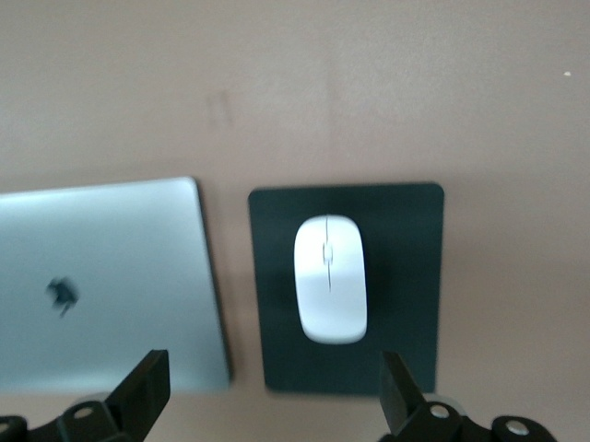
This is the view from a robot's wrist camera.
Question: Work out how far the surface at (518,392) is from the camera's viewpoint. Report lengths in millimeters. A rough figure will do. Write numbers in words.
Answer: Three hundred fourteen millimetres

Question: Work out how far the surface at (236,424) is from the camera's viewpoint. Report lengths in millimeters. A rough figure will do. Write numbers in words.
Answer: Three hundred sixty-five millimetres

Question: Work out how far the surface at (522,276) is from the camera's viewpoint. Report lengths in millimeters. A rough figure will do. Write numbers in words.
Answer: Two hundred eighty-nine millimetres

